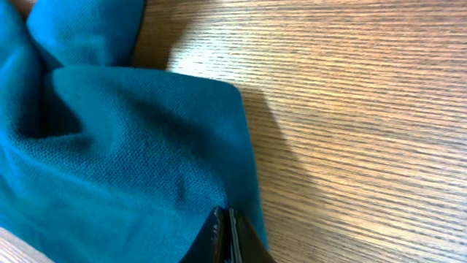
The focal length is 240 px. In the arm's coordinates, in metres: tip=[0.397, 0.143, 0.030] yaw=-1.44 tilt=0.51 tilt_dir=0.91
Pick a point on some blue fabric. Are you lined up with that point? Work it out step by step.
Blue fabric: pixel (127, 153)
Spot straight below the gripper: (258, 188)
Gap right in the image ~ -0.054 m
Gap up in the image ~ 0.022 m
Image right, in the arm's axes = (cos(yaw), sin(yaw)) = (cos(-1.44), sin(-1.44)) = (0.130, -0.991)
Image up, in the arm's axes = (-sin(yaw), cos(yaw)) = (0.991, 0.130)
Move = gap right * image right + gap up * image up = -0.054 * (0.130, -0.991) + 0.022 * (0.991, 0.130) = (0.015, 0.056) m
Goal = tip + move = (0.397, 0.143) + (0.015, 0.056) = (0.412, 0.199) m
Length of the move = sqrt(0.015**2 + 0.056**2) = 0.058 m
Lined up (within 0.02 m)? 0.058 >= 0.02, so no
